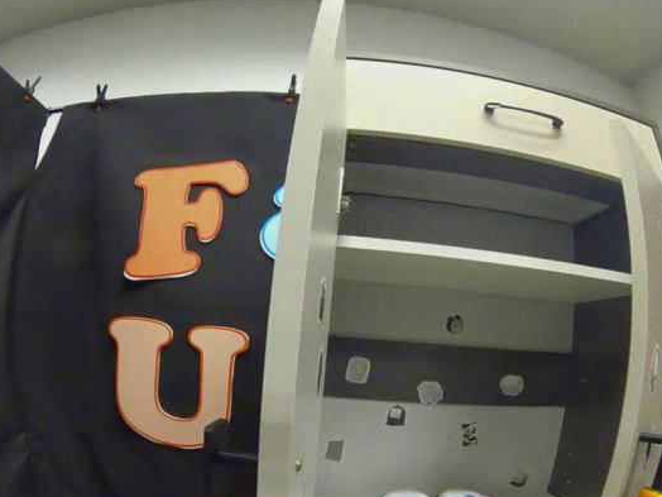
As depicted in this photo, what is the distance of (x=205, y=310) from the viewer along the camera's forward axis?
2.767 ft

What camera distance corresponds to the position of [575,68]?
1231 mm

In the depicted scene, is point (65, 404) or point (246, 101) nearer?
point (65, 404)

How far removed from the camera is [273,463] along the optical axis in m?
0.16

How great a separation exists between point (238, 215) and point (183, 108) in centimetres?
41.4

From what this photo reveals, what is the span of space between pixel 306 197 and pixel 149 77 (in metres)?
1.18

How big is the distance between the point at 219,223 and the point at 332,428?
1.840 feet

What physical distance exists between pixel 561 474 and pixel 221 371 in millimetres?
761

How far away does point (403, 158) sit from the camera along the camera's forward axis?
593mm

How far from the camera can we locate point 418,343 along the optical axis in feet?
2.29

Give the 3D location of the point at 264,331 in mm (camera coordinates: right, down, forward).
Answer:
(-144, 201, 844)

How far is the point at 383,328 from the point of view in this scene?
27.81 inches

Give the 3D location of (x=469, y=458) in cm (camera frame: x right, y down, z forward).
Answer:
(26.7, 43.7, 63.1)

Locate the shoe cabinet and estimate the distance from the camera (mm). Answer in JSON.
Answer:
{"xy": [488, 106], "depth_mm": 528}

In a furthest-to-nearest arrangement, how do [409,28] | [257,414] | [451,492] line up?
[409,28], [257,414], [451,492]

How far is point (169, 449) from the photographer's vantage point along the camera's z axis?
759 millimetres

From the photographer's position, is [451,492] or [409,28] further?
[409,28]

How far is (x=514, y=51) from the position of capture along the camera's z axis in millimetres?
1208
